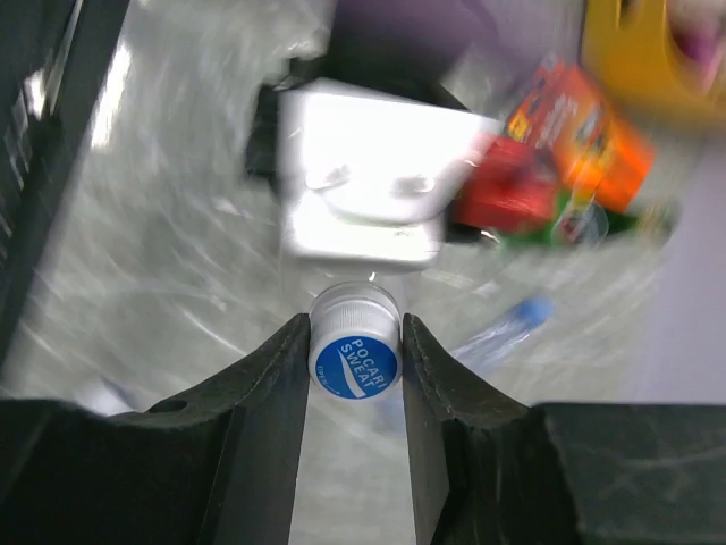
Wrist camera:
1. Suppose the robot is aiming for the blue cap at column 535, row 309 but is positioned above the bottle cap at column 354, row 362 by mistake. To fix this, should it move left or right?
right
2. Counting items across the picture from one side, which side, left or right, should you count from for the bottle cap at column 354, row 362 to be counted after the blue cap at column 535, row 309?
right
